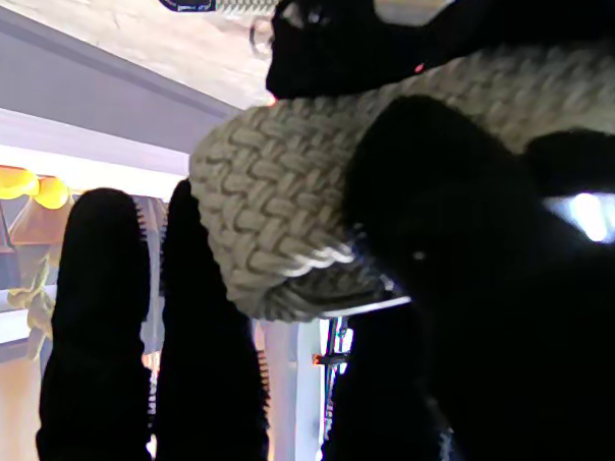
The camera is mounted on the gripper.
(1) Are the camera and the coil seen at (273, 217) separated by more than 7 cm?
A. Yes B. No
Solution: A.
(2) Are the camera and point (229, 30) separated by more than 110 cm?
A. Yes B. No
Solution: B.
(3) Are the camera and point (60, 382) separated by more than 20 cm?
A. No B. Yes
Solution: A.
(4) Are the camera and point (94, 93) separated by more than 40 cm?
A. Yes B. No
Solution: A.
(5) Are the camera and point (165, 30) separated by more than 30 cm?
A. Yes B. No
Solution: A.
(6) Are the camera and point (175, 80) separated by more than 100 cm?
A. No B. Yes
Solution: A.
